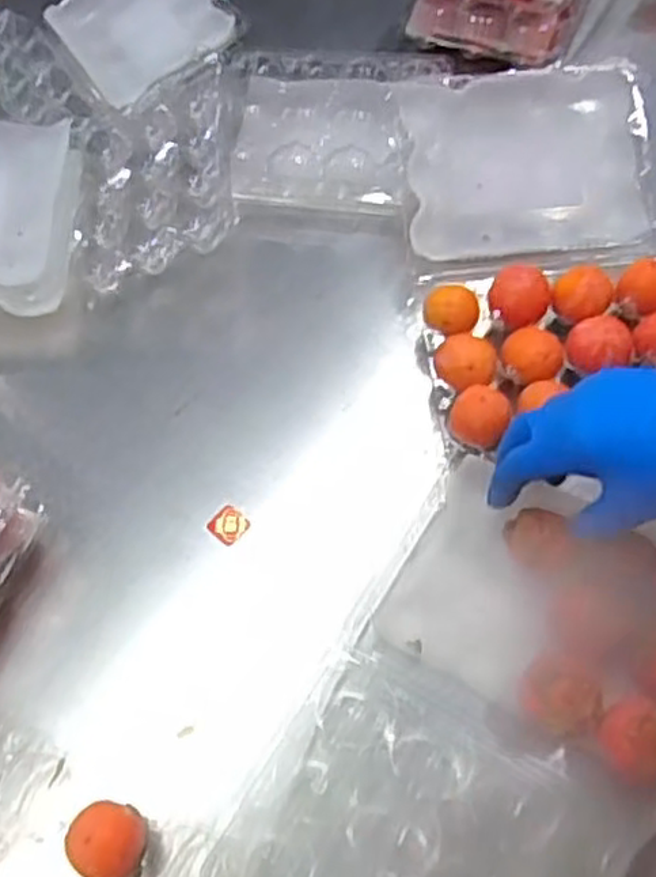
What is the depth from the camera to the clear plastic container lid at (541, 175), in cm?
68.4
